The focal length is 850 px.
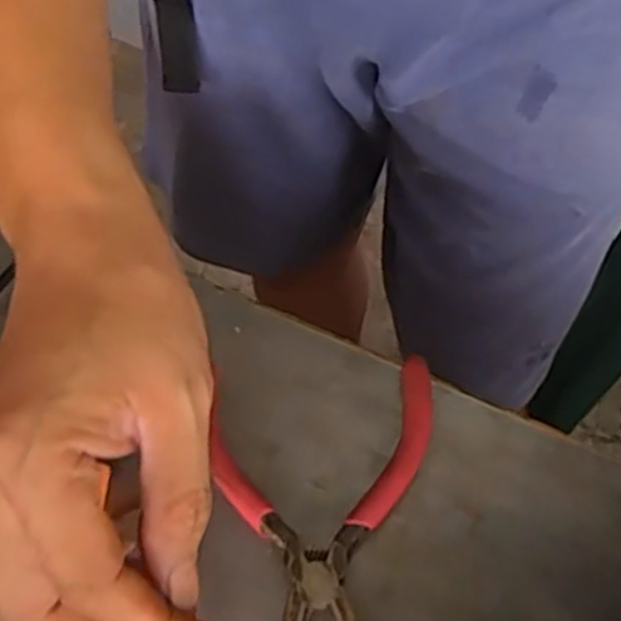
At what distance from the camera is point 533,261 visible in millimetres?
557

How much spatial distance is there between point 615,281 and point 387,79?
9.37 inches

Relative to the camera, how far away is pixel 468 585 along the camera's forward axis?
0.321 meters

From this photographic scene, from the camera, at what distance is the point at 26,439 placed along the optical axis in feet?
0.754

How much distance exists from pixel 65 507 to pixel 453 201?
0.371 metres

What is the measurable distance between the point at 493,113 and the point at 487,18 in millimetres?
60

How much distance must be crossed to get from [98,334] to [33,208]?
56mm

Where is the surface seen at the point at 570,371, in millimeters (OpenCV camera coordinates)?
(210, 50, 703)

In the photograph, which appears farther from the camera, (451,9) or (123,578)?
(451,9)

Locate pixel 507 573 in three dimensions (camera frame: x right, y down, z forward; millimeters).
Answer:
(74, 99, 323)

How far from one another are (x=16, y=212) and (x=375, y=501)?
0.172m

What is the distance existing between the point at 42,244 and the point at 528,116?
31.0cm

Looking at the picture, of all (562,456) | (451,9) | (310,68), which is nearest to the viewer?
(562,456)

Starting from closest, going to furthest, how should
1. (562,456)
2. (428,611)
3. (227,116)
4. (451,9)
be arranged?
(428,611) → (562,456) → (451,9) → (227,116)

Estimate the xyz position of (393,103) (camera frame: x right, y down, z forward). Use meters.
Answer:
(0.051, -0.129, 0.531)

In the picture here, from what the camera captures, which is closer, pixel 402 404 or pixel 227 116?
pixel 402 404

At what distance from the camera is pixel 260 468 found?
1.138ft

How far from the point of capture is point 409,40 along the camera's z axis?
454 millimetres

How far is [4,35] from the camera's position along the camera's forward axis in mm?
273

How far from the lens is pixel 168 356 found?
25.7 cm

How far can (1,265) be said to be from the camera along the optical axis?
0.402m

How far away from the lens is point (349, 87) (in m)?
0.533

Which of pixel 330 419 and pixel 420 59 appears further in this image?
pixel 420 59
